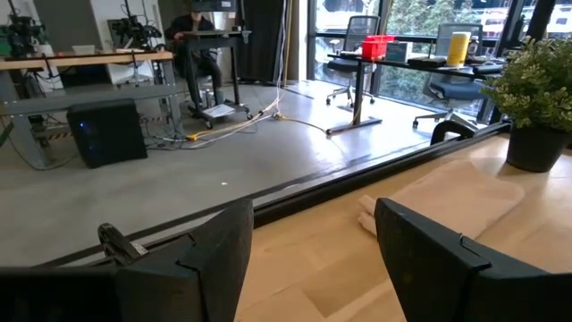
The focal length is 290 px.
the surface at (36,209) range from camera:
1841 mm
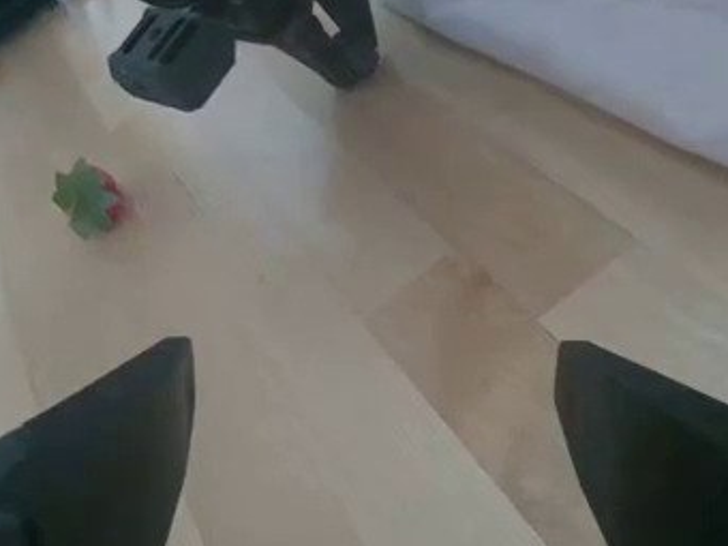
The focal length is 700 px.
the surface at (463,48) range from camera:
352 mm
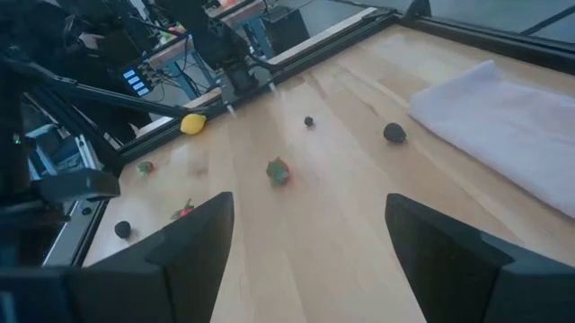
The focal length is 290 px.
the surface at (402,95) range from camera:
450 mm
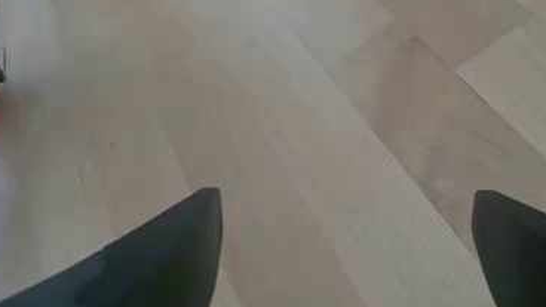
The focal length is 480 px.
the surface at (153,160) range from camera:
278 mm
